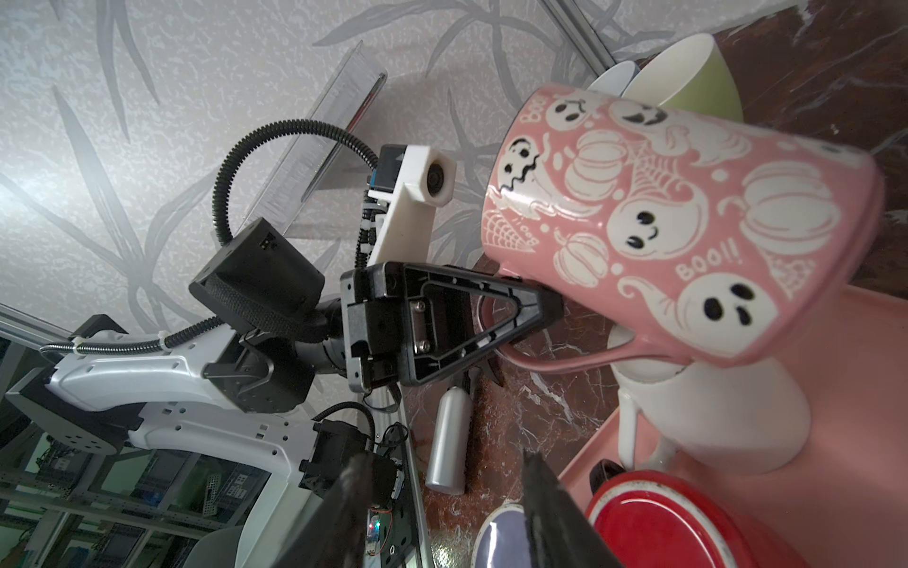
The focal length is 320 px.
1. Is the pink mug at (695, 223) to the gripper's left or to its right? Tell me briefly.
Looks like right.
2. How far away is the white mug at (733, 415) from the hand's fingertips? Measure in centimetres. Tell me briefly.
Looks like 17 cm.
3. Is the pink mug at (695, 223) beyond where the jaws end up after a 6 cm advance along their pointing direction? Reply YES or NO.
NO
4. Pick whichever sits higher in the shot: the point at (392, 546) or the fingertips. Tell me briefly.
The fingertips are higher in the shot.
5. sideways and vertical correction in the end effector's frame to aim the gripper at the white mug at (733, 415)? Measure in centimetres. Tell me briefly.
Shift 16 cm right and 5 cm down.
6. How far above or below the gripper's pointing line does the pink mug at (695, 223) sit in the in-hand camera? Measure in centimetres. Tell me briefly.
Nudge it 6 cm up.
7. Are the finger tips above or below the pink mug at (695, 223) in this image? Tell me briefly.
In the image, the finger tips are below the pink mug at (695, 223).
